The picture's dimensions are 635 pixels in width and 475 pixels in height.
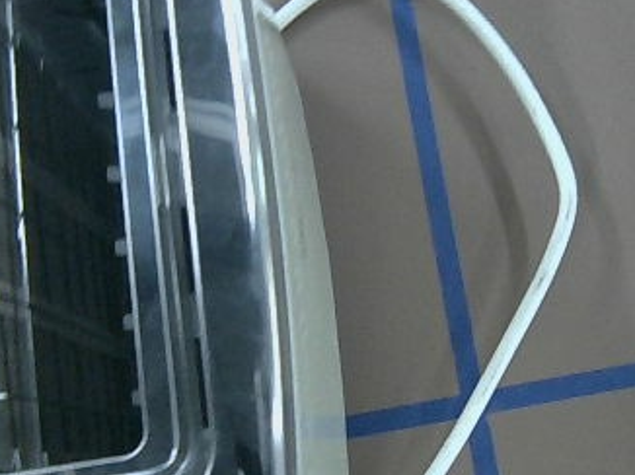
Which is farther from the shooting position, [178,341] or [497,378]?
[497,378]

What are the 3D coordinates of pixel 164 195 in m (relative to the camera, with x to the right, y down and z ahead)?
(-0.036, -0.010, 0.224)

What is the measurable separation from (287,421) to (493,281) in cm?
20.0

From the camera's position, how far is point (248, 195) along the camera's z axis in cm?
22.2

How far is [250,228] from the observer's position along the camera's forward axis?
22.0 cm

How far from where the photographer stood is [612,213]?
387 millimetres

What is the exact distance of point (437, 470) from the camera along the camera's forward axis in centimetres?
36.5

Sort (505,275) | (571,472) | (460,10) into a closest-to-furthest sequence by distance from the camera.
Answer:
(571,472) < (505,275) < (460,10)

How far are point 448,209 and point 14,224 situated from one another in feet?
0.655

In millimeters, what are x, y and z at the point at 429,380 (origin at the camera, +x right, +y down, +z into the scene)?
(48, 61, 380)

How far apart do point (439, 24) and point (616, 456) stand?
0.209 m

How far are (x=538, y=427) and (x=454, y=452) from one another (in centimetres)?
3.7

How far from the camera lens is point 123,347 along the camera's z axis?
347 millimetres

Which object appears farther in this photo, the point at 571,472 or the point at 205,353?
the point at 571,472

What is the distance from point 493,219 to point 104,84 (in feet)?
0.553

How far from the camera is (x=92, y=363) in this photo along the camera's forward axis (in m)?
0.307

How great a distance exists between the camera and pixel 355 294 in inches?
15.48

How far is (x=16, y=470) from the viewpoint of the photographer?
22.3cm

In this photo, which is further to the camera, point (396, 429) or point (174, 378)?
point (396, 429)

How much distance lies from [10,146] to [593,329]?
23.9 centimetres

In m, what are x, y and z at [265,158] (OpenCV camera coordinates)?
(-0.012, -0.019, 0.228)

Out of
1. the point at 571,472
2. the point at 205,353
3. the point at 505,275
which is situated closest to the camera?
the point at 205,353

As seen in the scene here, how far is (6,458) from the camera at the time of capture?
22.2 centimetres
